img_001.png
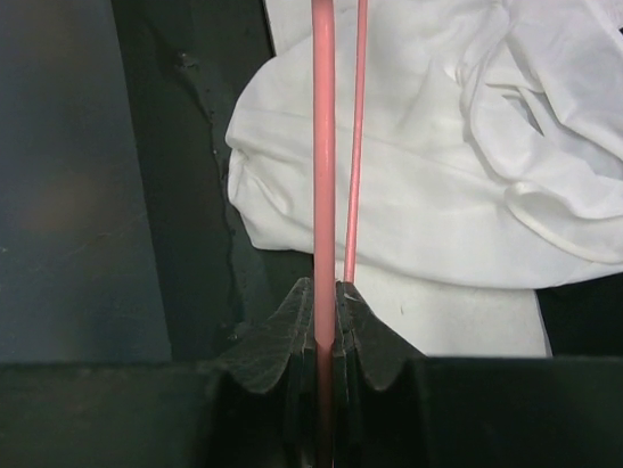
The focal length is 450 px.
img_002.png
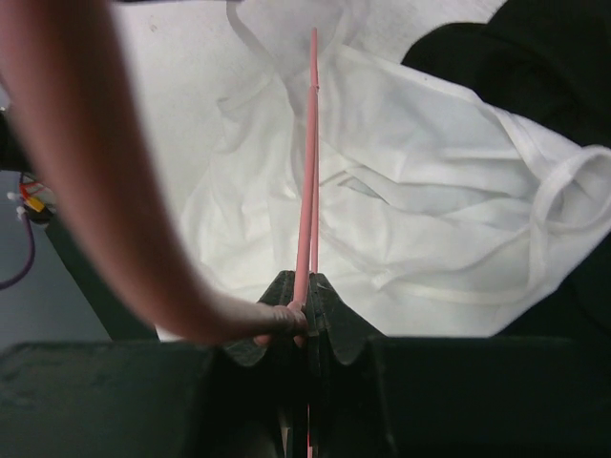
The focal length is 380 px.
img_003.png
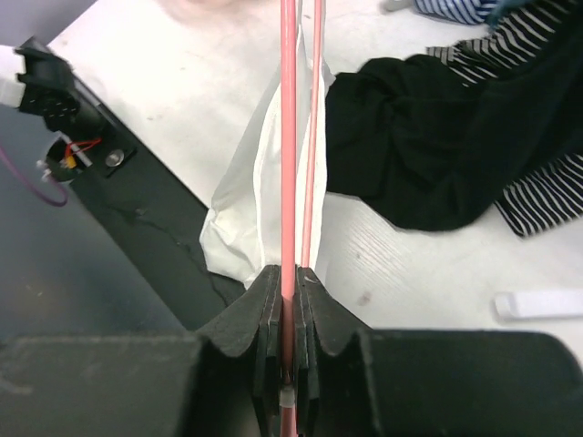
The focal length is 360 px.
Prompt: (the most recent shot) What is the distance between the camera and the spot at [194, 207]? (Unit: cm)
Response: 53.4

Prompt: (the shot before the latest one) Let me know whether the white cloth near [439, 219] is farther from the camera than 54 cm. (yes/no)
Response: No.

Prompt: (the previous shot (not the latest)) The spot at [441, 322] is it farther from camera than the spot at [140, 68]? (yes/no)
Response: No.

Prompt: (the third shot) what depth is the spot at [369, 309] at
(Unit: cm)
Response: 44.7

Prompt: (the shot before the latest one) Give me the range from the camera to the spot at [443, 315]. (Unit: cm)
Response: 23.8

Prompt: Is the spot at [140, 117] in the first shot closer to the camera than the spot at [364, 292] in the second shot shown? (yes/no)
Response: No.

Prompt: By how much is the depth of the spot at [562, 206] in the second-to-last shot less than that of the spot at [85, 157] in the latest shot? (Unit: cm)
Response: 41.6

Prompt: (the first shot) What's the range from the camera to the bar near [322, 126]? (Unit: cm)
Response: 10.8

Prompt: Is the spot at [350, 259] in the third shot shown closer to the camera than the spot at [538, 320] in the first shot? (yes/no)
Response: No.

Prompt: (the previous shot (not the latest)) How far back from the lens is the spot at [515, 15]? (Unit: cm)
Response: 21.1

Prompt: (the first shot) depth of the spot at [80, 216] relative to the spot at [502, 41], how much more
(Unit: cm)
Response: 6.5

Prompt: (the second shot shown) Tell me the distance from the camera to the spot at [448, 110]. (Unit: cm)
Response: 24.2

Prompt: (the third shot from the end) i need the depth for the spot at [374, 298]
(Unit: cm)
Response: 34.3

